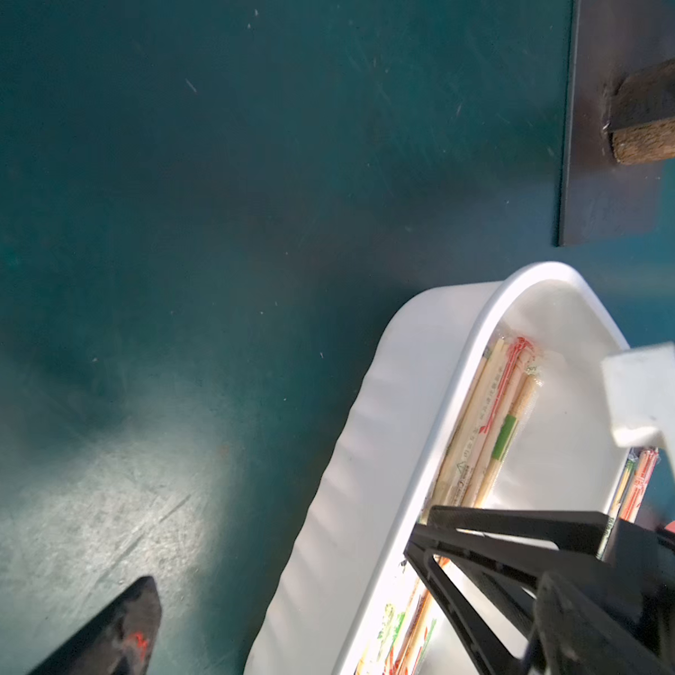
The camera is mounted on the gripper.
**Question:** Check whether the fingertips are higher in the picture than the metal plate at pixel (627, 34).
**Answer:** No

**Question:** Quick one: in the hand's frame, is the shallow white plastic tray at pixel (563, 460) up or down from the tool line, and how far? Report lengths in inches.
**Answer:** Down by 2.7in

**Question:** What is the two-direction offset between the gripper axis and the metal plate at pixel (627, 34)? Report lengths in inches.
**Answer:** Right by 7.0in; up by 5.9in

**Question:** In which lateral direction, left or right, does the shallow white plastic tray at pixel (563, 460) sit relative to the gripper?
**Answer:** Right

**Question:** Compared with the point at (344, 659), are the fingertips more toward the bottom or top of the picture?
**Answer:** Top

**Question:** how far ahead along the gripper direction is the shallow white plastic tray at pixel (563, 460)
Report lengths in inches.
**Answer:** 4.4in

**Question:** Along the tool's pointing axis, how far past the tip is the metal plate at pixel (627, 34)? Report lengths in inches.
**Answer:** 9.4in

